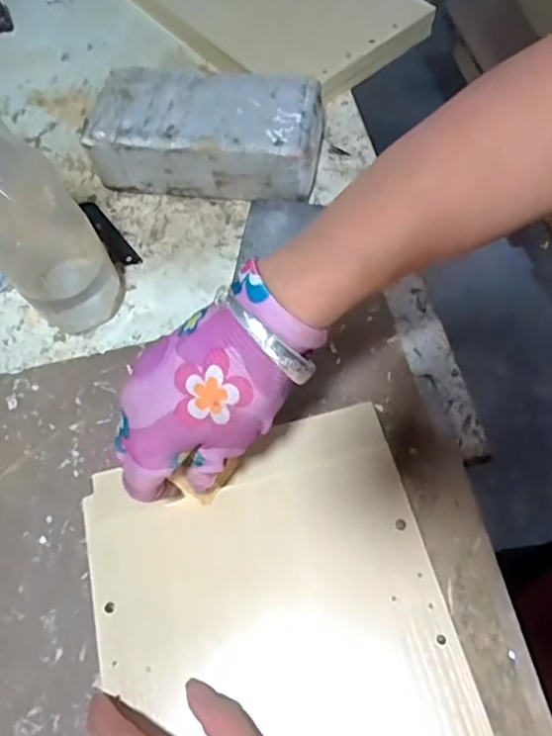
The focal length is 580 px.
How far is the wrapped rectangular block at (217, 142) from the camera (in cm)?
54.0
